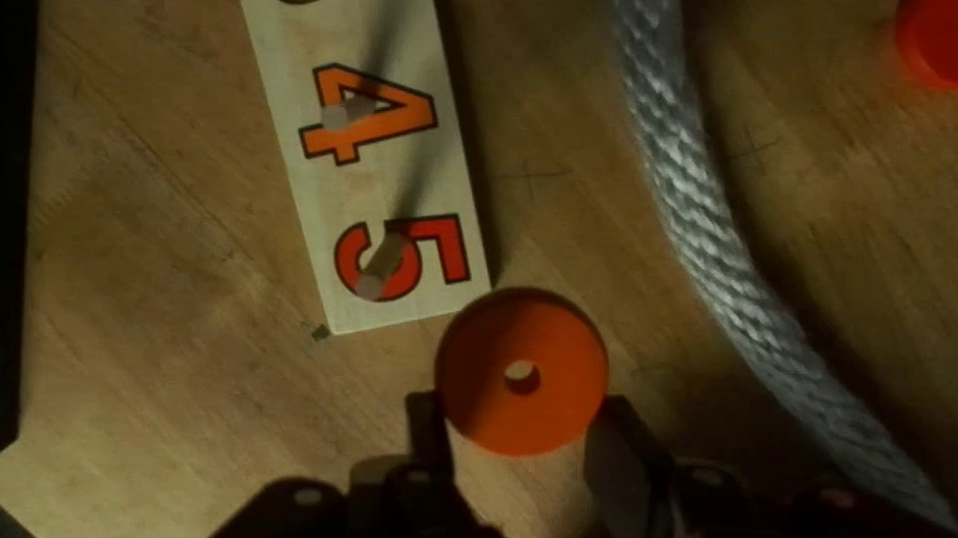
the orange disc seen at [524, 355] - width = 4 cm
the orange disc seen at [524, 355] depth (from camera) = 16 cm
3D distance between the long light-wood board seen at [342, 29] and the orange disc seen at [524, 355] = 12 cm
